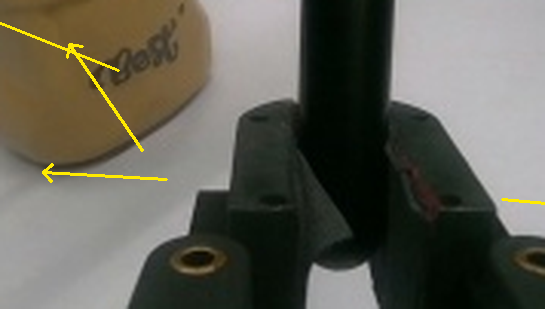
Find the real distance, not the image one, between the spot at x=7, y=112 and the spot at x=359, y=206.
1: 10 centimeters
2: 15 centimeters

2: 15 centimeters

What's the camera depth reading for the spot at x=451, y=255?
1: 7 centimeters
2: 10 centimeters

1: 7 centimeters

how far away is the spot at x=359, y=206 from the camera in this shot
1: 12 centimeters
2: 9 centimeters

2: 9 centimeters

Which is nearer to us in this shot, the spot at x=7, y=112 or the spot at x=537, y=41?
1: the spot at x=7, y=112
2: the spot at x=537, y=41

1: the spot at x=7, y=112

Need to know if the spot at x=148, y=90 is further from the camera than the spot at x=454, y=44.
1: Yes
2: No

2: No

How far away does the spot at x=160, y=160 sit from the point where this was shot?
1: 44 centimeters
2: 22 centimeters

2: 22 centimeters

